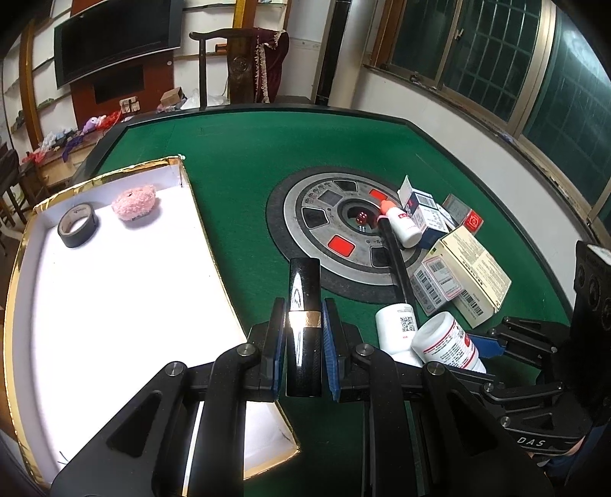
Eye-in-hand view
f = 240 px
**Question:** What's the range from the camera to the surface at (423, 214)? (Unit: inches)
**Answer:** The camera is 10 inches from the surface at (423, 214).

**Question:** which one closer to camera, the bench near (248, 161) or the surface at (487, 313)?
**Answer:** That's the surface at (487, 313).

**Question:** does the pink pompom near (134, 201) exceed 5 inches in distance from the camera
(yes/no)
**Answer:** yes

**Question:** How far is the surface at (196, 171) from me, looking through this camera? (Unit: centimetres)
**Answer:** Estimated at 30 centimetres.

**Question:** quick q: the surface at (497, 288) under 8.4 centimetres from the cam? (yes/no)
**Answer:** no

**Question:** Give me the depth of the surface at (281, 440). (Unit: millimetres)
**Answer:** Close to 120 millimetres.

